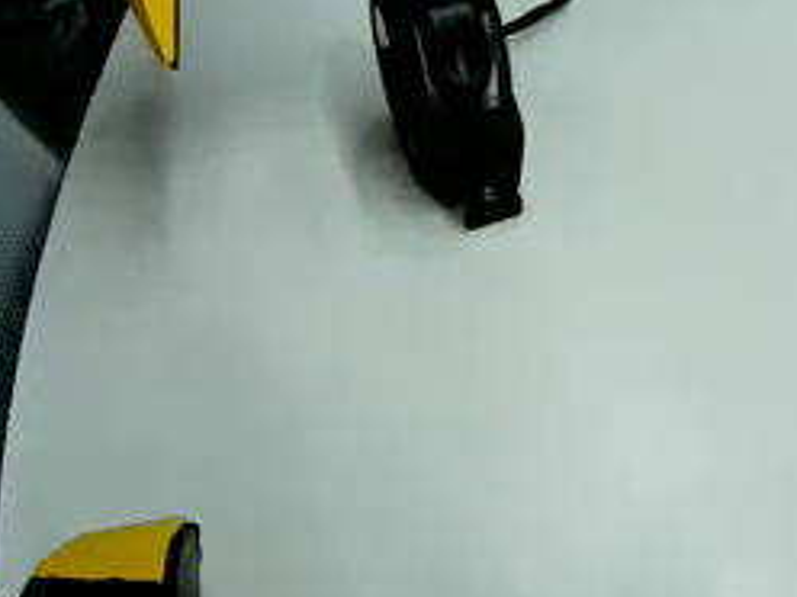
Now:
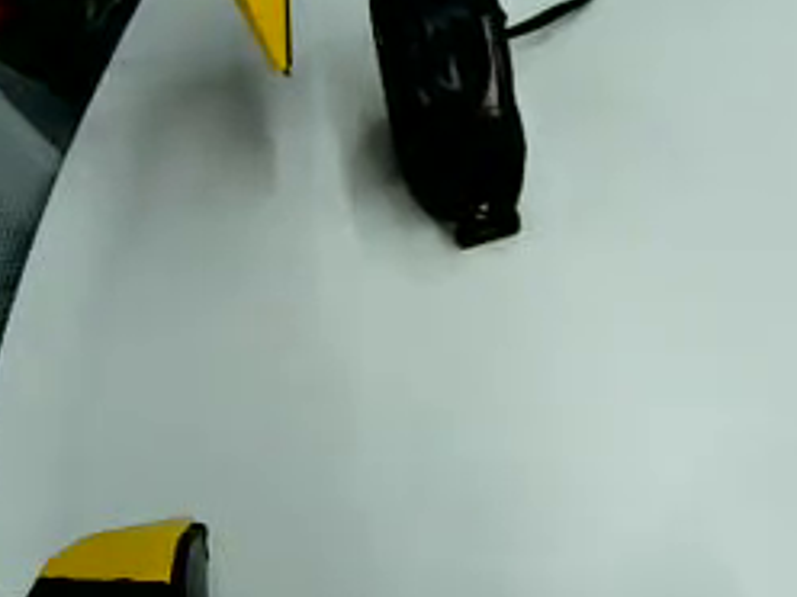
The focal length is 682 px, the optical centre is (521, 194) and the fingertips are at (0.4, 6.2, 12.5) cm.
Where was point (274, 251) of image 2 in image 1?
[279, 245]
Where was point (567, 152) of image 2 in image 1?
[556, 144]
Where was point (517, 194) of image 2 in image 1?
[518, 178]
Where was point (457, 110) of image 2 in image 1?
[459, 103]
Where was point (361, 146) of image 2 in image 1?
[362, 140]
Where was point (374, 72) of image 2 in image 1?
[374, 71]
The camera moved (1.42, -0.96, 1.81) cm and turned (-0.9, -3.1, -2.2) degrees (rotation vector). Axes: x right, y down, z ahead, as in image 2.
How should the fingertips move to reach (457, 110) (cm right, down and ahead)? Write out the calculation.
In image 1: (459, 103)
Lens distortion: small
Without the rotation = (459, 103) rotated by (0.9, 3.1, 2.2) degrees = (500, 91)
Disparity in x = 500 − 457 = 43 px
Pixels from centre = 500 − 521 = -21 px
Depth = (focal length × move right − pixels from centre × move ahead) ÷ disparity = (682 × 1.42 − (-21) × 1.81) ÷ 43 = (968.44 − (-38.01)) ÷ 43 = 1006.45 ÷ 43 = 23.4 cm
Right of the camera = (x − centre x) × depth ÷ focal length = (457 − 521) × 23.4 ÷ 682 = -2.2 cm
Down from the camera = (y − centre y) × depth ÷ focal length = (110 − 194) × 23.4 ÷ 682 = -2.9 cm
Offset = (right, down, depth) − fingertips = (-2.2, -2.9, 23.4) − (0.4, 6.2, 12.5) = (-2.6, -9.1, 10.9) cm
Would closing now pinch that exact spot? no
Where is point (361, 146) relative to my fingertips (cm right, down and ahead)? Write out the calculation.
In image 1: (362, 140)
Lens distortion: small
Without the rotation = (362, 140) rotated by (0.9, 3.1, 2.2) degrees = (403, 125)
Disparity in x = 403 − 361 = 42 px
Pixels from centre = 403 − 521 = -118 px
Depth = (focal length × move right − pixels from centre × move ahead) ÷ disparity = (682 × 1.42 − (-118) × 1.81) ÷ 42 = (968.44 − (-213.58)) ÷ 42 = 1182.02 ÷ 42 = 28.1 cm
Right of the camera = (x − centre x) × depth ÷ focal length = (361 − 521) × 28.1 ÷ 682 = -6.6 cm
Down from the camera = (y − centre y) × depth ÷ focal length = (146 − 194) × 28.1 ÷ 682 = -2.0 cm
Offset = (right, down, depth) − fingertips = (-6.6, -2.0, 28.1) − (0.4, 6.2, 12.5) = (-7.0, -8.2, 15.6) cm
Would closing now pinch that exact spot? no
